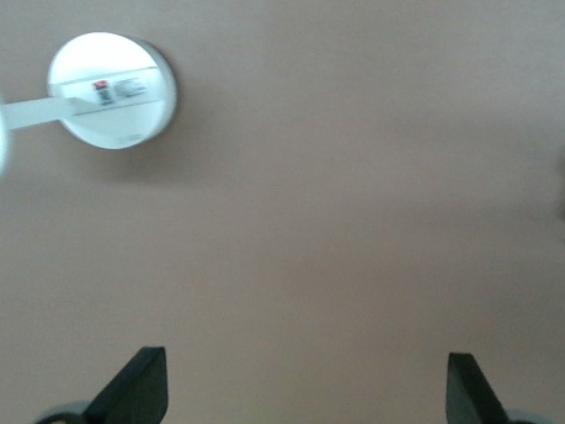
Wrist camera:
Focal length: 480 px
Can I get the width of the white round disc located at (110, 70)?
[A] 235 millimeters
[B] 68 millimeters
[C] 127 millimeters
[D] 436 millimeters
[C]
